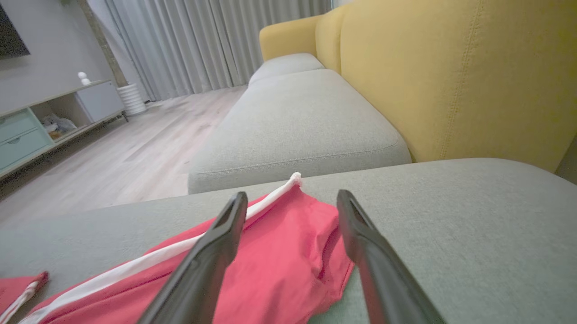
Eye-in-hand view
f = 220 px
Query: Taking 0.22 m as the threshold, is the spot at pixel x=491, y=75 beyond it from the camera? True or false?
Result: true
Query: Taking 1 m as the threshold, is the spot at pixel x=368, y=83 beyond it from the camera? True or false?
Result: false
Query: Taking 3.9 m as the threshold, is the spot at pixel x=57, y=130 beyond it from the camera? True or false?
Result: false
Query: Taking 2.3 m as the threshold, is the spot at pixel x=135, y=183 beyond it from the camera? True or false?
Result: false
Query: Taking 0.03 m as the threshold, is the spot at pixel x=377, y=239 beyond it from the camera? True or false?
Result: true
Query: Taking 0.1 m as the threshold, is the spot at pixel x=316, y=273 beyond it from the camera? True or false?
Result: true
